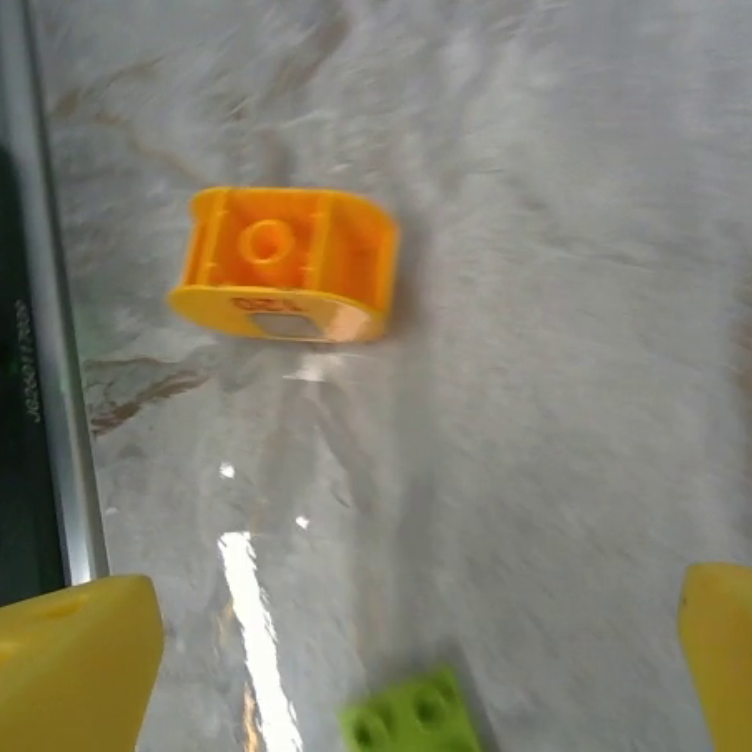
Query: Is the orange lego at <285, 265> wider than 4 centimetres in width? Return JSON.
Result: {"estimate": true}
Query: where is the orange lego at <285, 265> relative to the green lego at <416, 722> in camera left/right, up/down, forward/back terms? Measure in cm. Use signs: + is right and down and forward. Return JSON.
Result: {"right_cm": -4, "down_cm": -12, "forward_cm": 1}
